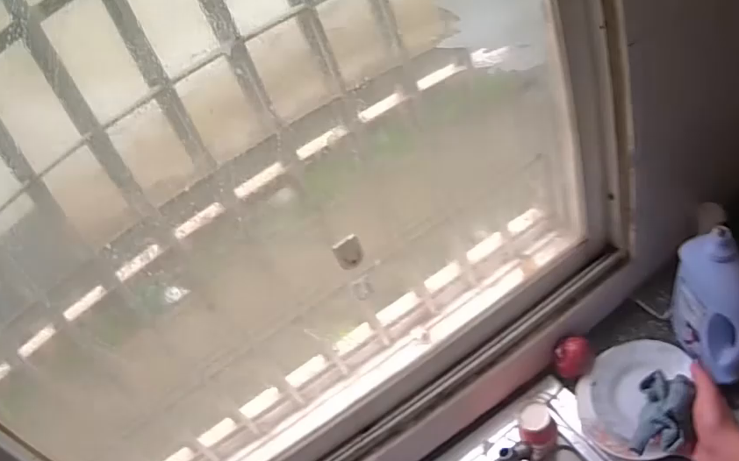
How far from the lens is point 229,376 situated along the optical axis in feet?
2.943

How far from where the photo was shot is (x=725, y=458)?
417mm

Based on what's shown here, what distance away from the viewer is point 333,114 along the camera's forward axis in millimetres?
768

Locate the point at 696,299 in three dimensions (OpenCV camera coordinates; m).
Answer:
(0.521, 0.103, 0.742)

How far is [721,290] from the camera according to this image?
0.693 m

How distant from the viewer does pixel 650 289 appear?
0.949 meters

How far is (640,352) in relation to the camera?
836 mm

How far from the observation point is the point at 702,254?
2.333 feet

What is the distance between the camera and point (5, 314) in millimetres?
675

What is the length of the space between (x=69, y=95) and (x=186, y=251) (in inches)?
11.59

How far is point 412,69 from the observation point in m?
0.767

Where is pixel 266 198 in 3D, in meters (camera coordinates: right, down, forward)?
(-0.152, -0.049, 0.783)

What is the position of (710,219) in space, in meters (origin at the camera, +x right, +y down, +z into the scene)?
(0.686, -0.035, 0.937)
